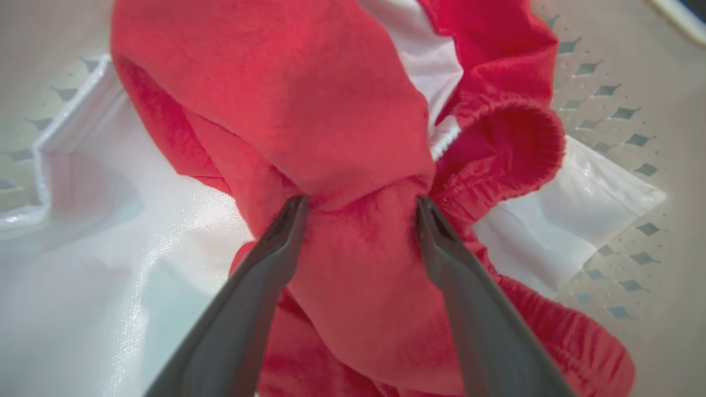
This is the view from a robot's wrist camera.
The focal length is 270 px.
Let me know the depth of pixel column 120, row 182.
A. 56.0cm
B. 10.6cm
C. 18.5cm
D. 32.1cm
B
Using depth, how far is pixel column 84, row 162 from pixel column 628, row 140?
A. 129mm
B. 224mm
B
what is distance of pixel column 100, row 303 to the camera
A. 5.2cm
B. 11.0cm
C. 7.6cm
B
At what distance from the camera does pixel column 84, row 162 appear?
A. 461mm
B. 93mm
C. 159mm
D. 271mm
B
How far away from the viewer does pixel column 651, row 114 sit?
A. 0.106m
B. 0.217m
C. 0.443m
A
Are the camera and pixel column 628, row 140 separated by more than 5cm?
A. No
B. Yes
B
